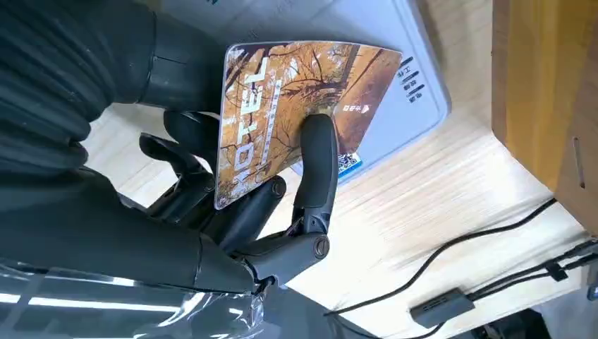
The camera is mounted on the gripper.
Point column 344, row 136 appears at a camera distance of 14.6 cm.
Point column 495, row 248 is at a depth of 33.2 cm.
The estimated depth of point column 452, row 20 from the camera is 15.1 cm.
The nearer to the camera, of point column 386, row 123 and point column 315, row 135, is point column 315, row 135.
